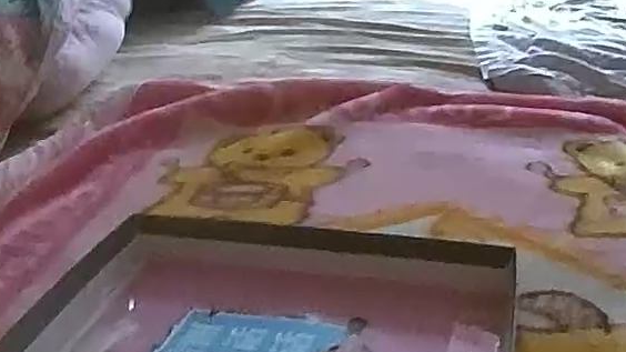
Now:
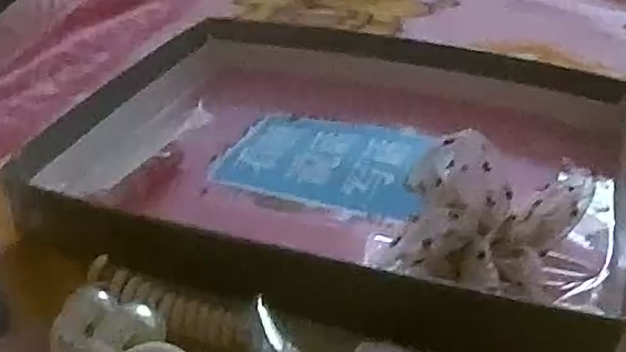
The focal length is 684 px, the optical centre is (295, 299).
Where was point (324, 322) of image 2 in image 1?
out of view
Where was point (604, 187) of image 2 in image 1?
out of view
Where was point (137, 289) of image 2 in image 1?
out of view
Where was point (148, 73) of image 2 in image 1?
[82, 278]
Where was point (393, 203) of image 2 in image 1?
out of view
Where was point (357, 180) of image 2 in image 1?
out of view
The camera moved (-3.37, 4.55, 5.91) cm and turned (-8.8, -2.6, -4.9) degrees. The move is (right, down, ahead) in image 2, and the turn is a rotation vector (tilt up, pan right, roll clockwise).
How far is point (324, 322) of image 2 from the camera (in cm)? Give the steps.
Match in image 1: out of view, so can't triangulate
Depth ≈ 28.6 cm
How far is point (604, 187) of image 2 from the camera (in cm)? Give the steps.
Match in image 1: out of view, so can't triangulate
Depth ≈ 34.5 cm
